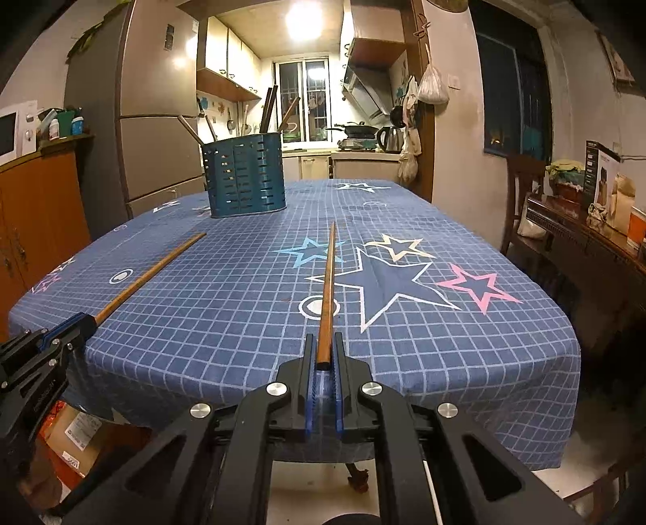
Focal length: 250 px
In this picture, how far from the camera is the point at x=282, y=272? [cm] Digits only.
21.9
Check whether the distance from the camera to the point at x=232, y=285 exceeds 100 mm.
yes
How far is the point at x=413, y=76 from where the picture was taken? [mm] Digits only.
1080
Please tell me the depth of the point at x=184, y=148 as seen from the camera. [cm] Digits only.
100.2
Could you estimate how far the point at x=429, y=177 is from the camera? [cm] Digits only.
127.2
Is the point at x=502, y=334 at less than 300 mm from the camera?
yes
